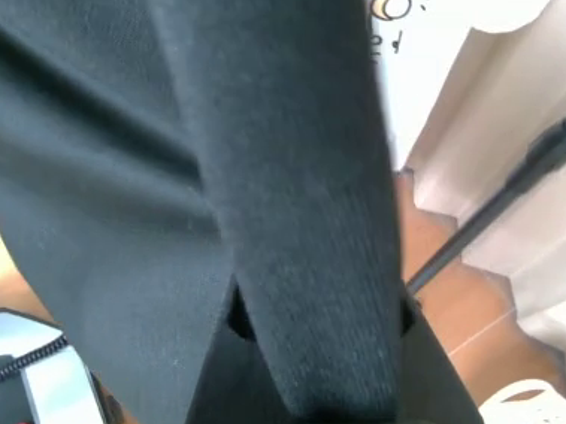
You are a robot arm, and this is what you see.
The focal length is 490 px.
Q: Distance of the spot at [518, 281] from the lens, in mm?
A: Approx. 1256 millimetres
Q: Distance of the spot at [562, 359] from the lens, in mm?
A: Approx. 1223 millimetres
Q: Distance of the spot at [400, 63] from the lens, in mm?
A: Approx. 660 millimetres
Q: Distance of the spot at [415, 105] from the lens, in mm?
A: Approx. 720 millimetres
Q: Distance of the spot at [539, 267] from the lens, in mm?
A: Approx. 1170 millimetres
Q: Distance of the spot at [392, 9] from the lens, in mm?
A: Approx. 592 millimetres
